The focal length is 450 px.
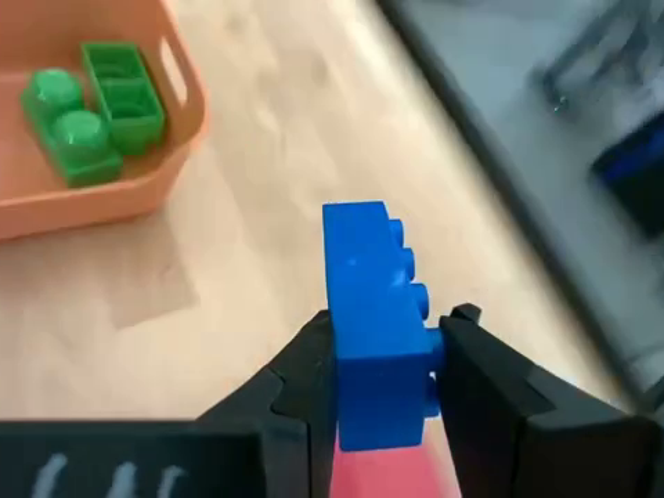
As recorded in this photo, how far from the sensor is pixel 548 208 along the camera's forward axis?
1960mm

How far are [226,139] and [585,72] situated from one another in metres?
3.043

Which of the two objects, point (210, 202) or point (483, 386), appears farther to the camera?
point (210, 202)

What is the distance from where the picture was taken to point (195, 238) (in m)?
0.286

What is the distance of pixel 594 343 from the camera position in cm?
38.3

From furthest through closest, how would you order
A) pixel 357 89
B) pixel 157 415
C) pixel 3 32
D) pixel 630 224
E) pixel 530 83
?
pixel 530 83 > pixel 630 224 > pixel 357 89 > pixel 3 32 > pixel 157 415

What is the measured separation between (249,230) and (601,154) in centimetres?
236.8

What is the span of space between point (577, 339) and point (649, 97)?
268.7 centimetres

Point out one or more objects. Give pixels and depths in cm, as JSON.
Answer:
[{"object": "blue block", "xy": [374, 325], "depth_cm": 9.4}]

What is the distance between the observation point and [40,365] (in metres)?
0.220

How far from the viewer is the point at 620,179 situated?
2120 millimetres

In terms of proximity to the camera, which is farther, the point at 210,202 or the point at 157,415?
the point at 210,202

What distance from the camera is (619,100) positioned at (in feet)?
8.760

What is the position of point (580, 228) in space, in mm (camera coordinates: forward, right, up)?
(1991, 1112, 90)

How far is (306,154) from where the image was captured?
0.359 m

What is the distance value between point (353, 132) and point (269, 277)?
0.168 metres

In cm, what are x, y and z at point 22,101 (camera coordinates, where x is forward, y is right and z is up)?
(26.6, -18.4, 8.8)

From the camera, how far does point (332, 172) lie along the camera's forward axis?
36.1 centimetres
